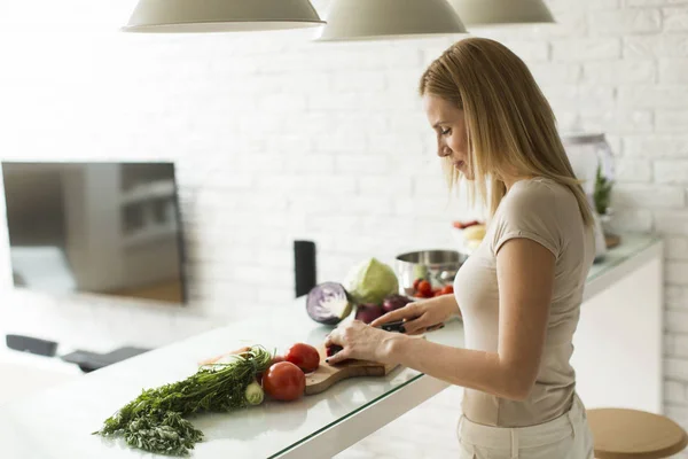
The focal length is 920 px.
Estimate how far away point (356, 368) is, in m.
1.870
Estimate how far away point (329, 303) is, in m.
2.268
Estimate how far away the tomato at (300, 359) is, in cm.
183.4
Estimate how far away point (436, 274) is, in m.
2.443
